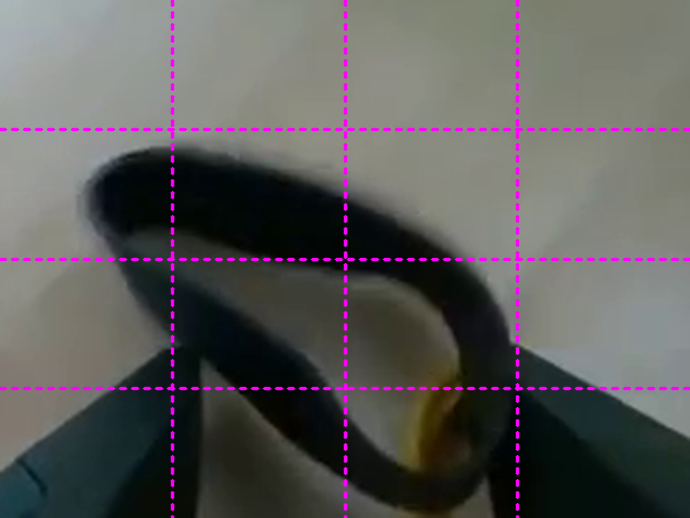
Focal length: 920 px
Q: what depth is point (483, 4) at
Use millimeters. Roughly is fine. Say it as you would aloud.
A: one hundred thirty-two millimetres
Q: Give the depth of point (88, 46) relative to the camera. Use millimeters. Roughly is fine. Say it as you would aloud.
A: one hundred twenty-seven millimetres
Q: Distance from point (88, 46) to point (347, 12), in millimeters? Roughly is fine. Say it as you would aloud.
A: thirty-seven millimetres
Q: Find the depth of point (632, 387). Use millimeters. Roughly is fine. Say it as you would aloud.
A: one hundred sixteen millimetres
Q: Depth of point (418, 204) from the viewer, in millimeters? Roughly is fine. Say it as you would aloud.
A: one hundred twenty-two millimetres
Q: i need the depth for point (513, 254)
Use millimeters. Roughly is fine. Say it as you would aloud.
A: one hundred twenty-one millimetres
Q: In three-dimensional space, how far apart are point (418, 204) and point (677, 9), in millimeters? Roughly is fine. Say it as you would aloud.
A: forty-eight millimetres
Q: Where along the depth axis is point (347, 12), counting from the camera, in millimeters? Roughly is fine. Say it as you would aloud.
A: one hundred thirty millimetres
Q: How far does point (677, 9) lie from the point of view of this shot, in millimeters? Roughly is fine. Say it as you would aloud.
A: one hundred thirty-three millimetres
